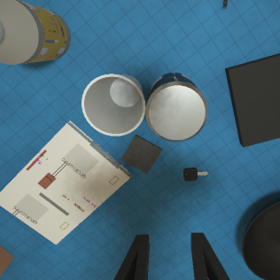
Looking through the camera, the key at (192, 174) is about 43.1 cm away.
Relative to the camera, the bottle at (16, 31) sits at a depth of 26.6 cm.
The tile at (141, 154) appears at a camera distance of 42.5 cm.
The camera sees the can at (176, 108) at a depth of 28.5 cm.
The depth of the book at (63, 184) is 44.6 cm.
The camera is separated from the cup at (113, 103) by 39.2 cm.
